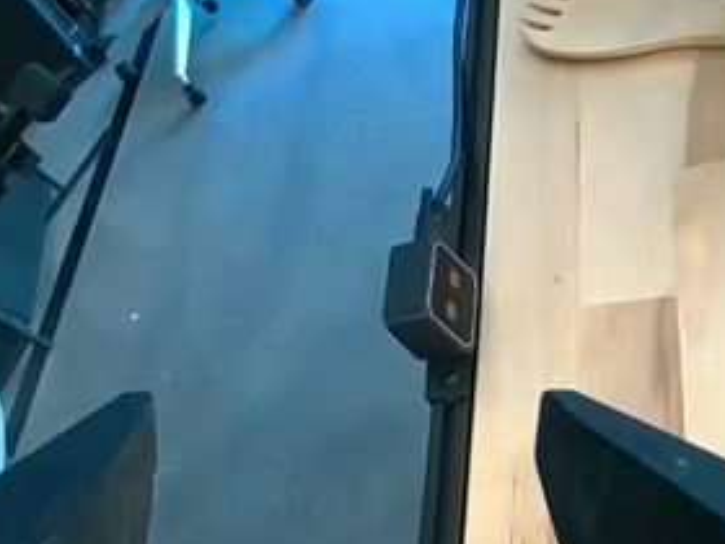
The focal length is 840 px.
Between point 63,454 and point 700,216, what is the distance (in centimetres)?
38.3

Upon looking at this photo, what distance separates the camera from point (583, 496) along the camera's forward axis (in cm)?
9.5

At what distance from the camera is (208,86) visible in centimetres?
232.5

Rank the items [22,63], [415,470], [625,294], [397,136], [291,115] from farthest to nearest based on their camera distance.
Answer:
[22,63] → [291,115] → [397,136] → [415,470] → [625,294]

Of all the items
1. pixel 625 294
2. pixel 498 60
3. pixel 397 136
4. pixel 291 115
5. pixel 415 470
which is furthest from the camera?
pixel 291 115

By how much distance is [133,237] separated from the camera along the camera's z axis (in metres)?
2.15

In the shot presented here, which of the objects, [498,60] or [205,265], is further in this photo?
[205,265]

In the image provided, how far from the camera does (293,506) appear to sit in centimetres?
147.2

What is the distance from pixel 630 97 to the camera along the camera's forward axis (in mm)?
466

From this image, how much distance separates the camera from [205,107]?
2.28 metres

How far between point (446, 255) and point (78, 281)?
6.365 ft

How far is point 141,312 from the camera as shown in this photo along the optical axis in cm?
197.7

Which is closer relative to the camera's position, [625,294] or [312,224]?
[625,294]

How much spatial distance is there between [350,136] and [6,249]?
1.05 m

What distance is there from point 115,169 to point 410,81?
0.97m

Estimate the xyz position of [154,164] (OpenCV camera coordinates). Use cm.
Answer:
(-58.2, -29.8, 227.8)

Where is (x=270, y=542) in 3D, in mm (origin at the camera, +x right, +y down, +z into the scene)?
(-165, 475, 1459)

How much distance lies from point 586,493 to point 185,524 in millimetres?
1589

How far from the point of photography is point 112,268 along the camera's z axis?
83.89 inches

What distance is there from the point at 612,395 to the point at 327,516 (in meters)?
1.11

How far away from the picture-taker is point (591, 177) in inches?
17.86

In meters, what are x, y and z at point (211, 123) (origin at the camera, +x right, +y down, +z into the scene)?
(-0.411, -0.399, 2.220)

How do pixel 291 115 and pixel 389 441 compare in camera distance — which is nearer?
pixel 389 441
